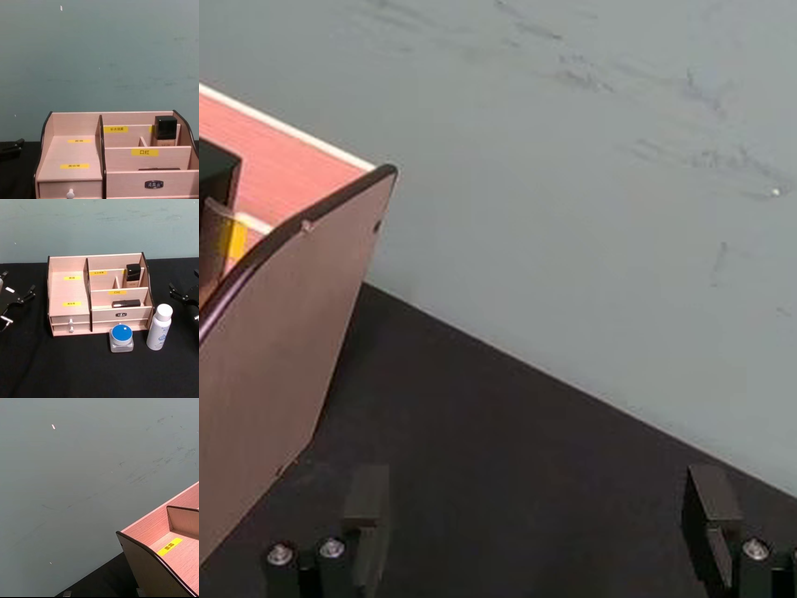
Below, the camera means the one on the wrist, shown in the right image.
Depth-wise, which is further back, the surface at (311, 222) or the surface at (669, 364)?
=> The surface at (669, 364)
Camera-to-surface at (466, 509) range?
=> Roughly 0.333 m
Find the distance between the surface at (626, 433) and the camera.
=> Roughly 0.418 m
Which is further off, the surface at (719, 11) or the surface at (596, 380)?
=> The surface at (596, 380)
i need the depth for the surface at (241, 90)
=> Roughly 0.452 m
